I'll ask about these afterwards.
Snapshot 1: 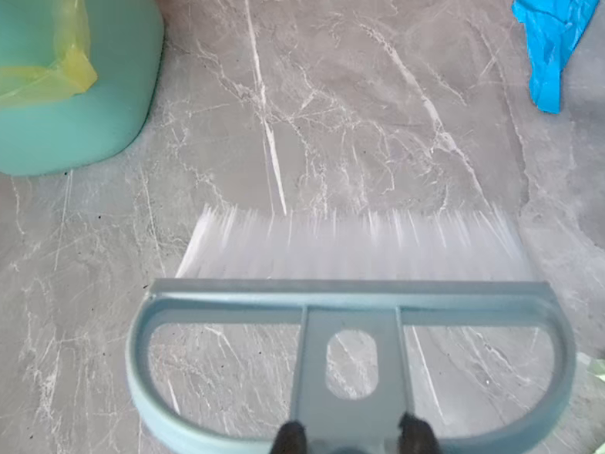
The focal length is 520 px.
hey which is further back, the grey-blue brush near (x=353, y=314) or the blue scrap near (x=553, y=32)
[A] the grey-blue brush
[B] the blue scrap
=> B
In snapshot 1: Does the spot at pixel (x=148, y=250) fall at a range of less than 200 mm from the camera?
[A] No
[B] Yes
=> A
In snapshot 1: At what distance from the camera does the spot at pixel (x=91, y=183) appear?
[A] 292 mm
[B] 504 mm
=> B
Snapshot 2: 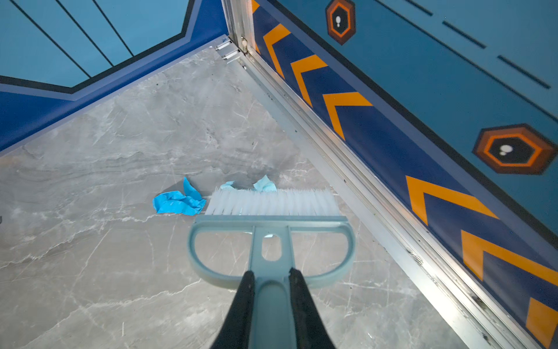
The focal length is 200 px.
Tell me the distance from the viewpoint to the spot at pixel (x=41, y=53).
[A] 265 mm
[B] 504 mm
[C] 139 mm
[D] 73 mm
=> A
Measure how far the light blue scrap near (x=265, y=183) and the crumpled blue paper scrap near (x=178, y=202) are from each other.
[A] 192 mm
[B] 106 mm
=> B
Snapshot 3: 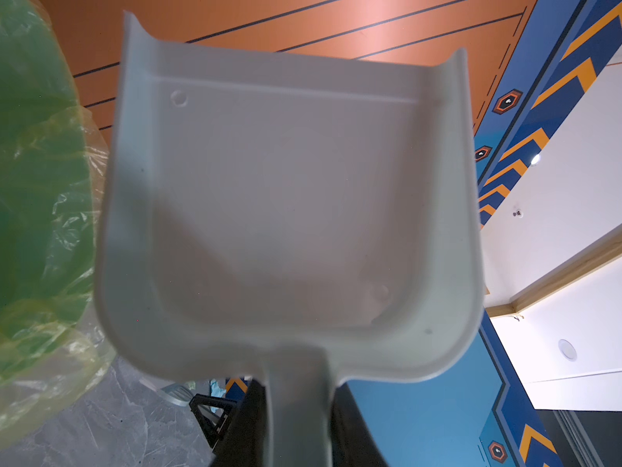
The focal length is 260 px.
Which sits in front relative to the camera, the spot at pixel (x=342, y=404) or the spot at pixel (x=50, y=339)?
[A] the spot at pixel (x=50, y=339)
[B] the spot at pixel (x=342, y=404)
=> B
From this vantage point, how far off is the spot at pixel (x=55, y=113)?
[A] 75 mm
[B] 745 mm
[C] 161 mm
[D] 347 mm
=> C
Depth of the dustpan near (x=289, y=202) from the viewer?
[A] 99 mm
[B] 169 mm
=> A
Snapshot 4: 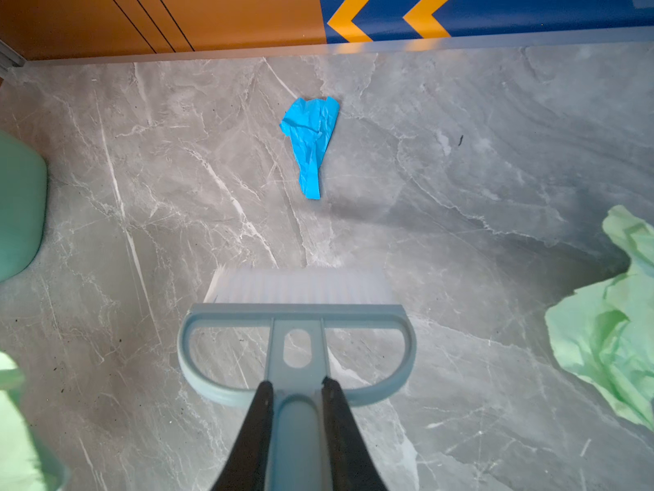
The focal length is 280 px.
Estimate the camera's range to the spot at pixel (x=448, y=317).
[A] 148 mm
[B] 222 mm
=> B
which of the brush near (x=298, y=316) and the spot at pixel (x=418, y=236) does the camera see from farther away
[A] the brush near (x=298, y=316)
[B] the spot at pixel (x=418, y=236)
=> B
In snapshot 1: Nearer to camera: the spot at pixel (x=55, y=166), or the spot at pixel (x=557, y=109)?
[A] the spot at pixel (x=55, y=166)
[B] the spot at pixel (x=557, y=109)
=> B
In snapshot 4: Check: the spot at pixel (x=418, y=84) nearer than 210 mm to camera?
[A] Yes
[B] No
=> B
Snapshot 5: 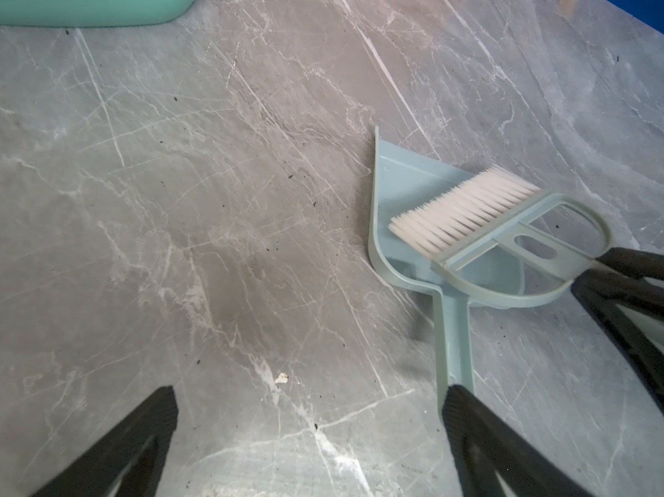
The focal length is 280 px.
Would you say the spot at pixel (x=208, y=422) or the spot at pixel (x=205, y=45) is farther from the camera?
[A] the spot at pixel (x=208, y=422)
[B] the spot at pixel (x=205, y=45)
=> B
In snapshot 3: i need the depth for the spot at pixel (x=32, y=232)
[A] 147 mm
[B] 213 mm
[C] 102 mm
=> A
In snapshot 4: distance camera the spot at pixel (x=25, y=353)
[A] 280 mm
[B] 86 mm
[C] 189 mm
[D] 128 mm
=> A
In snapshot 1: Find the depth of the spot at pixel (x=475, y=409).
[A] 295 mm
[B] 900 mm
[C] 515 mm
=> A
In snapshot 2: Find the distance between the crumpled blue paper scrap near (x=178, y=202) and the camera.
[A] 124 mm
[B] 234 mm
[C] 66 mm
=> B
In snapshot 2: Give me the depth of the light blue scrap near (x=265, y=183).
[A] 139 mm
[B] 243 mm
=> B
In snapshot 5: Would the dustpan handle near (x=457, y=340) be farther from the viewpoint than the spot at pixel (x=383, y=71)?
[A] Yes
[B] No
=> B
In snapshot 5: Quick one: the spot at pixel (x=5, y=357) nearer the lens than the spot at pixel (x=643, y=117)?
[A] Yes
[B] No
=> A
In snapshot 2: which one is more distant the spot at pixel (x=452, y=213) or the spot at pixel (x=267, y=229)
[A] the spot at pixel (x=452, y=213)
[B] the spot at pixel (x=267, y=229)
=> A
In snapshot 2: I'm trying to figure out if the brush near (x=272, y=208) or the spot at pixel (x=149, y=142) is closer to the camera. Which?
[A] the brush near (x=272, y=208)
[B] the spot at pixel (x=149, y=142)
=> A
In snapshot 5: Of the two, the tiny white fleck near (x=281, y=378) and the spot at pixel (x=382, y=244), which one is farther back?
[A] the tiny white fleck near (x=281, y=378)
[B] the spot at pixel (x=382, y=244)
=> B
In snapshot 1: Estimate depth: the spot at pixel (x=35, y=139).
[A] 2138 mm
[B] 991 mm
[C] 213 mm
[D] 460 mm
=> D
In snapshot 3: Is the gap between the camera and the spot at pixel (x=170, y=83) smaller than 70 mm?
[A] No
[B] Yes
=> A
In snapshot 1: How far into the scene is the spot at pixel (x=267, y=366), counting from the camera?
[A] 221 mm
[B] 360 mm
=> B
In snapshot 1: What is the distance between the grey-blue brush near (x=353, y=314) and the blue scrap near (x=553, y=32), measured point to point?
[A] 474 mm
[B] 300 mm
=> B
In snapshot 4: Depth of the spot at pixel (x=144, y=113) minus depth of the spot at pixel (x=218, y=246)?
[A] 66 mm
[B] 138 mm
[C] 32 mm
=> A
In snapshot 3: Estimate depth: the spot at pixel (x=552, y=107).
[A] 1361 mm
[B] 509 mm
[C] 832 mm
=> B
